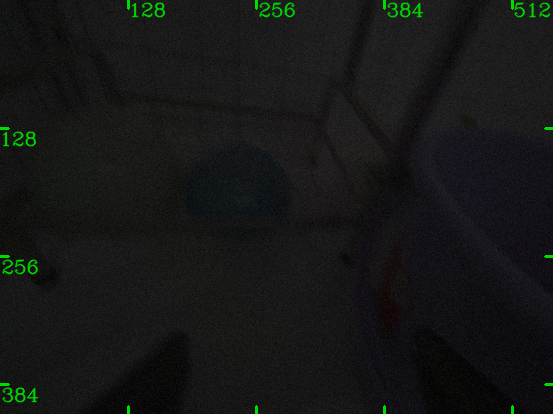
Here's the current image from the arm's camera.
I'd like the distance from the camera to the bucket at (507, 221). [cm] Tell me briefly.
Roughly 17.2 centimeters from the viewpoint.

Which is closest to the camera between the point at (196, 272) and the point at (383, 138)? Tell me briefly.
That's the point at (383, 138).

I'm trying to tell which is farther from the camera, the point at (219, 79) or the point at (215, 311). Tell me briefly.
I'd go with the point at (219, 79).

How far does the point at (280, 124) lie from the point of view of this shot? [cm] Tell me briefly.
Estimated at 40.8 centimeters.

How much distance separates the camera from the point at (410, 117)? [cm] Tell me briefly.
Around 17.1 centimeters.

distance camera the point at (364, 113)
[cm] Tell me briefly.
Its depth is about 24.3 centimeters.

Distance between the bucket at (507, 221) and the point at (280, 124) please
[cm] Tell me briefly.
It's about 32.8 centimeters.

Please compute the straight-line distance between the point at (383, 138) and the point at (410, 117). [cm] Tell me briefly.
It comes to 4.0 centimeters.

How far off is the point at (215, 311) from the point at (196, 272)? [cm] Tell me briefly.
Around 4.6 centimeters.

